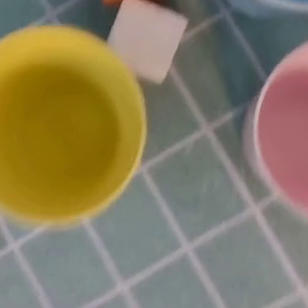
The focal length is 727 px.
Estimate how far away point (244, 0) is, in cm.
35.5
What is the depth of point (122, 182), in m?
0.296
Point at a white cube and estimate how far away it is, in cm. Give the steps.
Location: (146, 36)
Opposite edges: (113, 26), (175, 52)
Size in pixels = sqrt((175 - 113)^2 + (52 - 26)^2) = 67 px
True size ≈ 3.3 cm
Distance from the camera = focal length * true size / size in pixels = 727 * 3.3 / 67 = 35.8 cm
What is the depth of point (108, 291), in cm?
38.1
